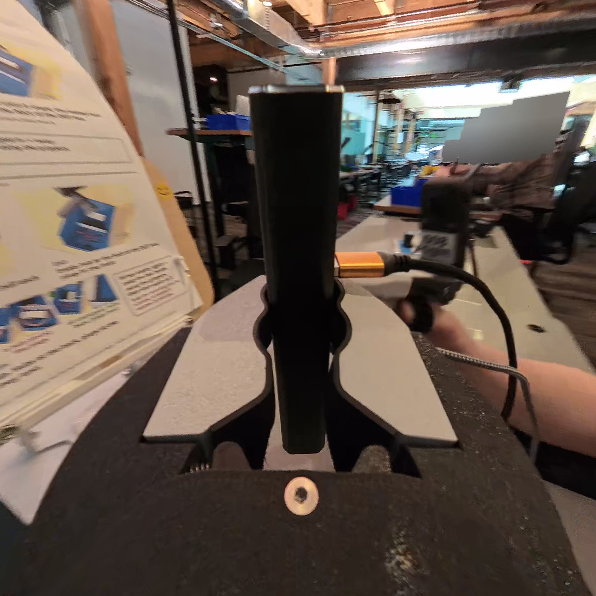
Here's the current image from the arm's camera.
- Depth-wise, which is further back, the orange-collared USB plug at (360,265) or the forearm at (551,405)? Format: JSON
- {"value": "forearm"}
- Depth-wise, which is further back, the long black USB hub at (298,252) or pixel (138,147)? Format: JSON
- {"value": "pixel (138,147)"}
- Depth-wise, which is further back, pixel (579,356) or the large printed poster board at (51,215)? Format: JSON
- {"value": "pixel (579,356)"}
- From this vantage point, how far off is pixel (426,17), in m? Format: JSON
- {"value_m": 4.444}
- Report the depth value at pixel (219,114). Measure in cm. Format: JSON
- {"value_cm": 215.8}
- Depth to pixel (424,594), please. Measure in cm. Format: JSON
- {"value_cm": 3.9}
